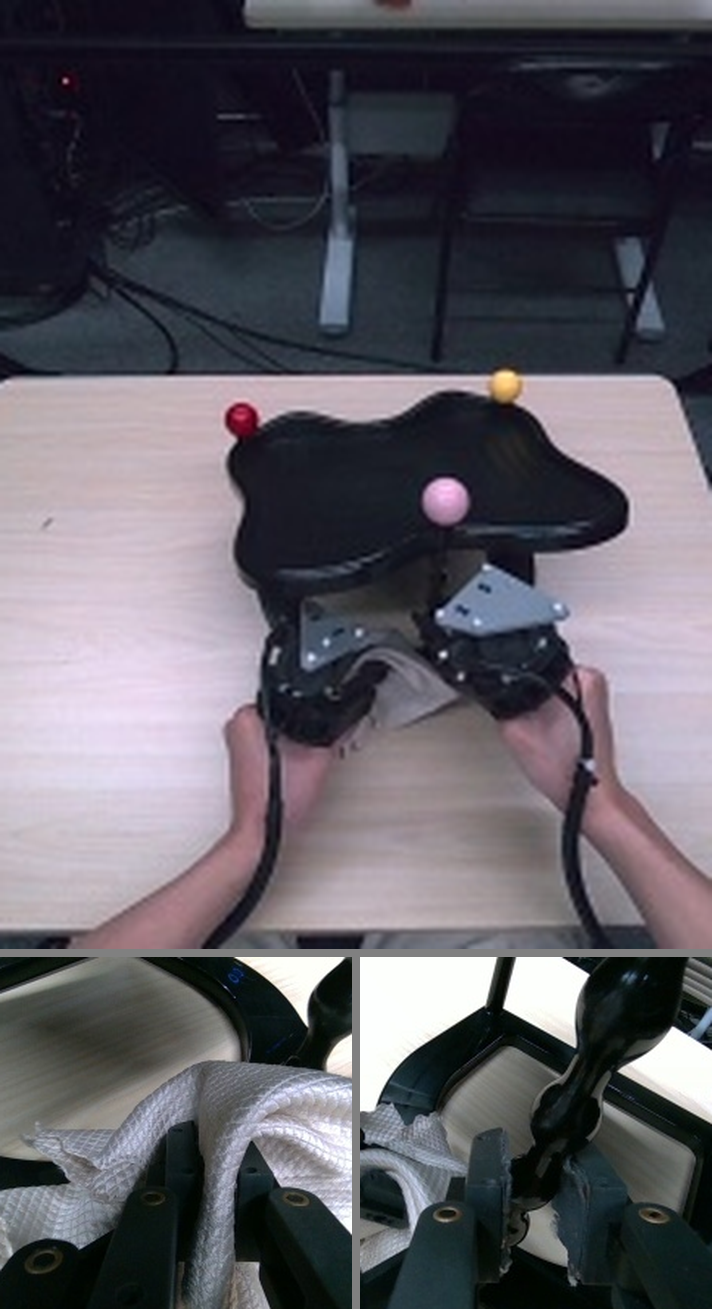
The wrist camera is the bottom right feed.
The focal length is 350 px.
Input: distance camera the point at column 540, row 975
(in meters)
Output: around 0.436 meters
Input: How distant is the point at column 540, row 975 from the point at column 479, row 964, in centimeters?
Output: around 7.7 centimeters
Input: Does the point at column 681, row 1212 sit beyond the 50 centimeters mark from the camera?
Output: no
